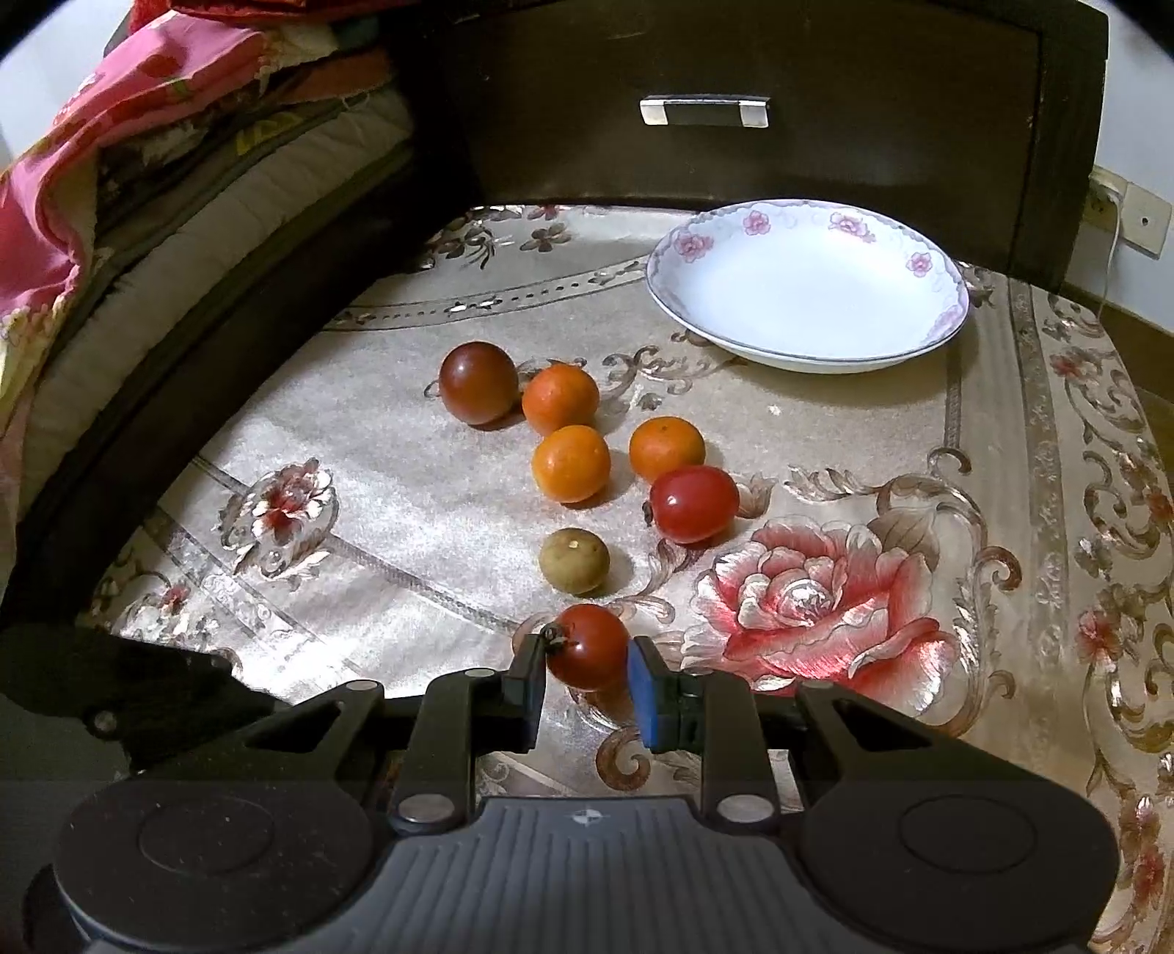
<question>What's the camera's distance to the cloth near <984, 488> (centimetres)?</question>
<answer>I'd estimate 18.9 centimetres.</answer>
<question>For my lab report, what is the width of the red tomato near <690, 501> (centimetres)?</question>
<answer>About 3.3 centimetres across.</answer>
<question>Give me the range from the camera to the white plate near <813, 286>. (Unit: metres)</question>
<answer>Close to 0.281 metres.</answer>
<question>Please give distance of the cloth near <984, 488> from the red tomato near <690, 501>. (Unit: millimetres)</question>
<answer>Straight line: 133 millimetres.</answer>
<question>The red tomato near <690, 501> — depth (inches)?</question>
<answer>The depth is 7.6 inches.</answer>
